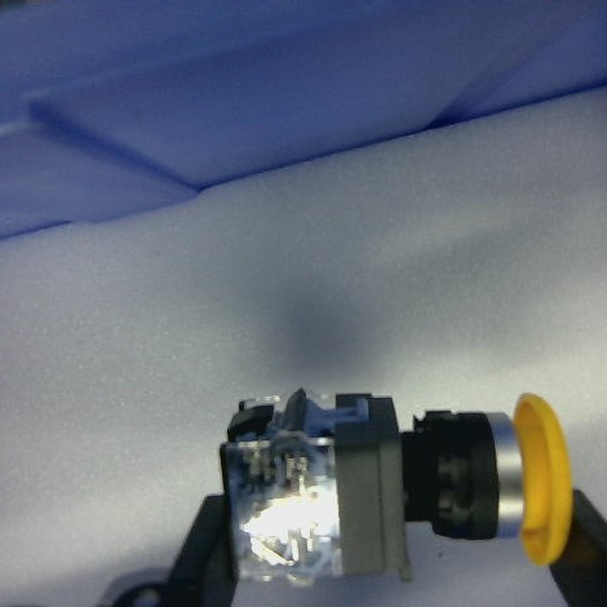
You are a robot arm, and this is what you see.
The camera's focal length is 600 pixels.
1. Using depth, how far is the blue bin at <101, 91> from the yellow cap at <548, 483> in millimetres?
103 millimetres.
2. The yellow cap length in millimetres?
34 millimetres.
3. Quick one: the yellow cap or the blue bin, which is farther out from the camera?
The yellow cap.
